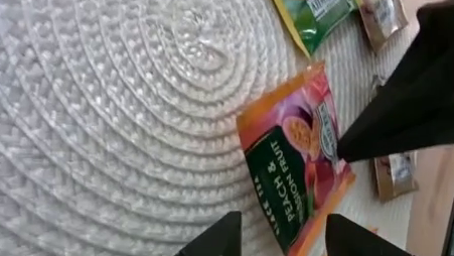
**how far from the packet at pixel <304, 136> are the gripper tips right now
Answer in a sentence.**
The packet at pixel <304, 136> is located 4.8 cm from the end effector's fingertips.

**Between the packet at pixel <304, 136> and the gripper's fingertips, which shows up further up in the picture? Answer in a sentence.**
In the picture, the packet at pixel <304, 136> appears further up.

